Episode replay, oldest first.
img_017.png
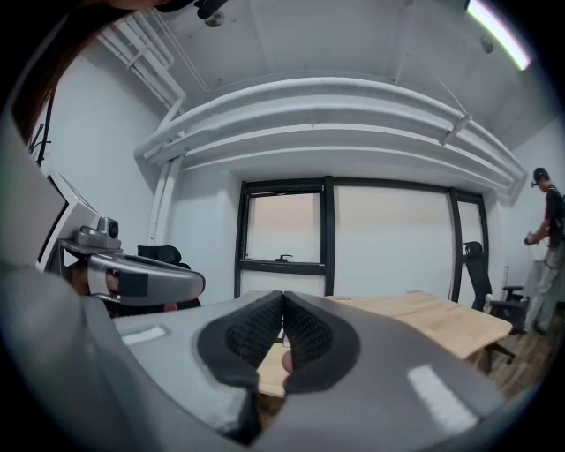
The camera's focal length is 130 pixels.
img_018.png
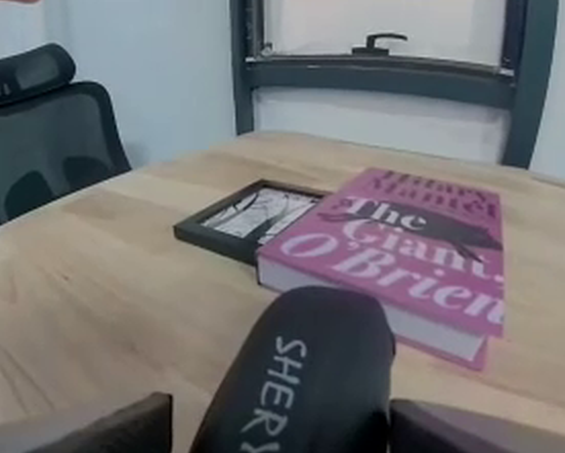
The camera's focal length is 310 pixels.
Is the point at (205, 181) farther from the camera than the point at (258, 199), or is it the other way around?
point at (205, 181)
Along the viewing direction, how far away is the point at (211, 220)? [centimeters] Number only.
31.7
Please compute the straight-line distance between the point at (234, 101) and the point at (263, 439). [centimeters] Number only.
120.1
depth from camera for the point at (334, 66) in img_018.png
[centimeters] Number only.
94.2
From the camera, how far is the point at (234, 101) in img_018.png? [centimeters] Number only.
113.5
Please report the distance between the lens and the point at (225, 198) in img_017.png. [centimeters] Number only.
118.6
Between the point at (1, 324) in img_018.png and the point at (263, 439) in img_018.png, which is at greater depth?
point at (1, 324) in img_018.png
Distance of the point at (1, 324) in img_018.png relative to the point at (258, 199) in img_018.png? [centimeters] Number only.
28.3
